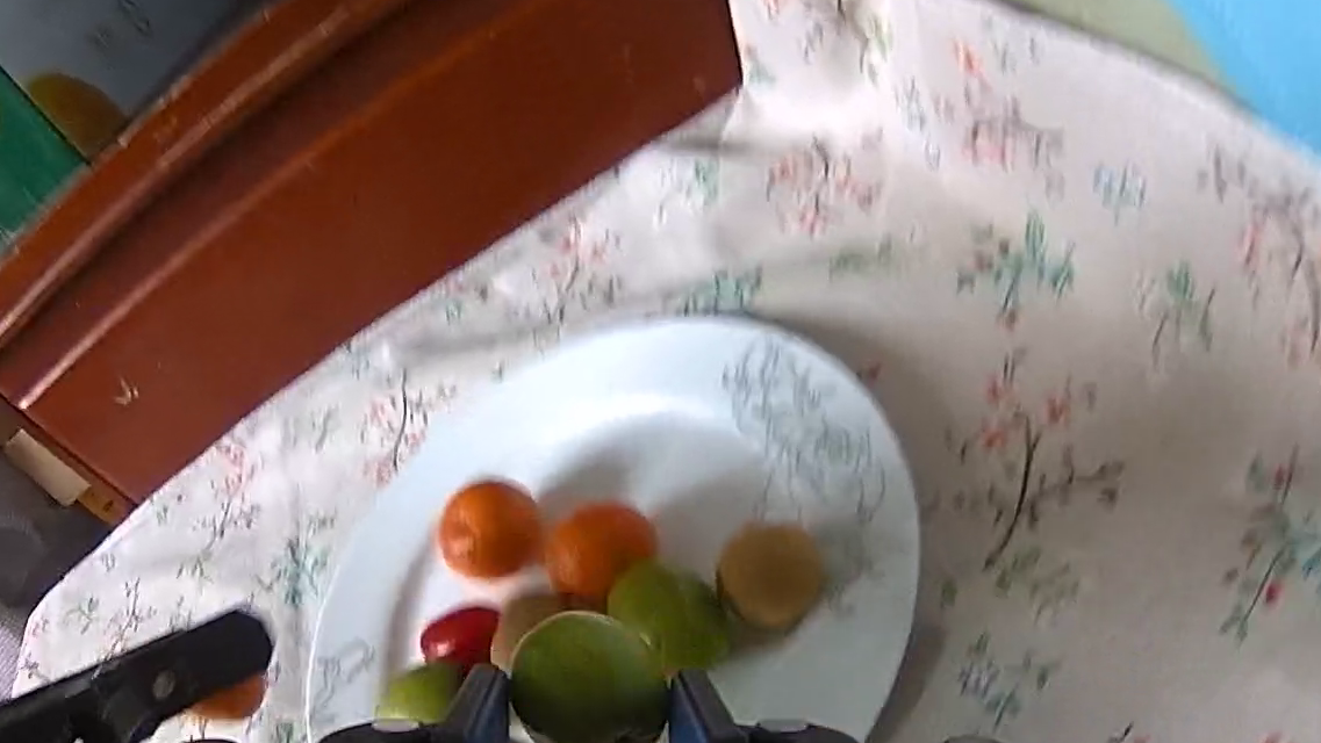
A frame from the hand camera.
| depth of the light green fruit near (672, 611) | 21.4 cm. |
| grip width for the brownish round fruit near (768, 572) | 2.7 cm. |
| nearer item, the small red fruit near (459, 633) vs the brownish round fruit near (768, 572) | The brownish round fruit. |
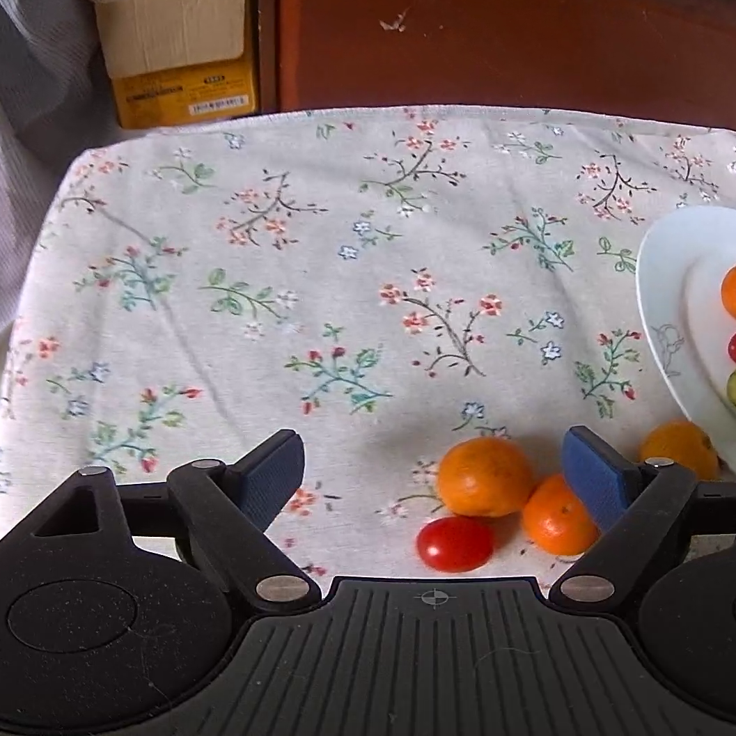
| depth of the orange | 16.3 cm. |
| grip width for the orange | 3.5 cm. |
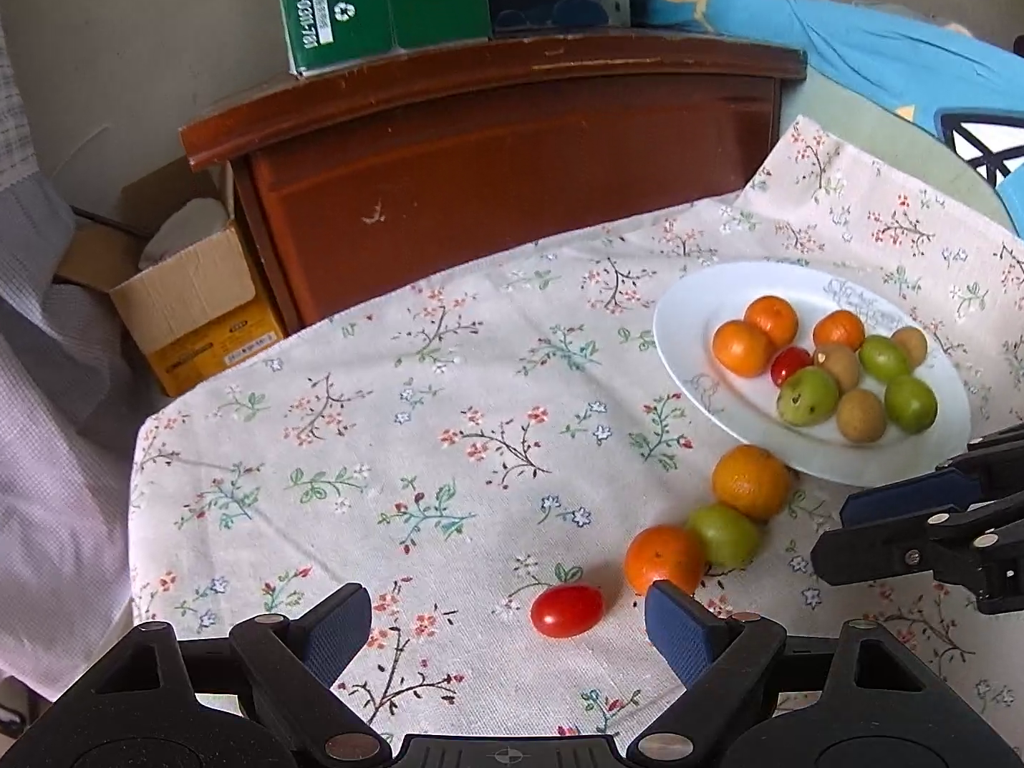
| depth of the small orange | 18.5 cm. |
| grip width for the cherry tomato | 2.7 cm. |
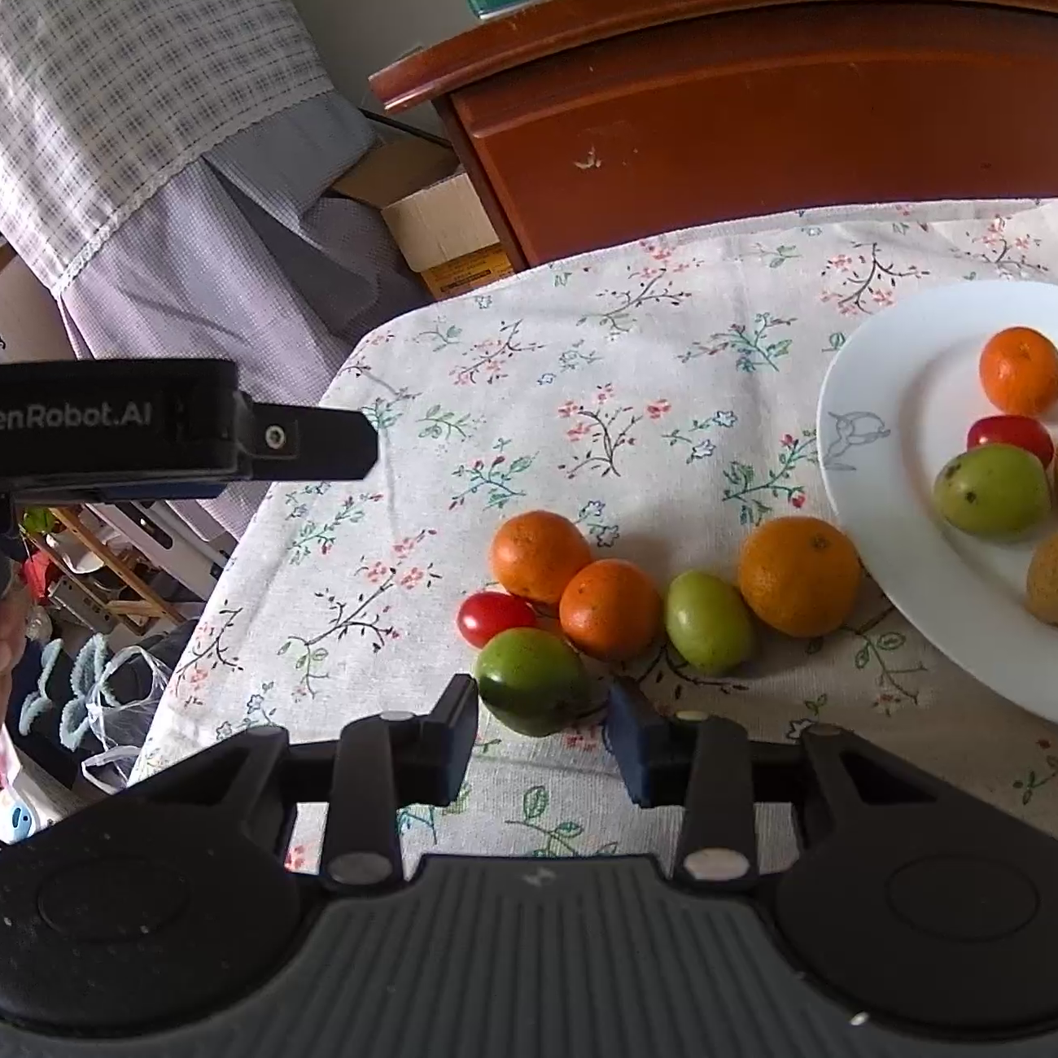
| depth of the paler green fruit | 15.5 cm. |
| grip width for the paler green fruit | 2.2 cm. |
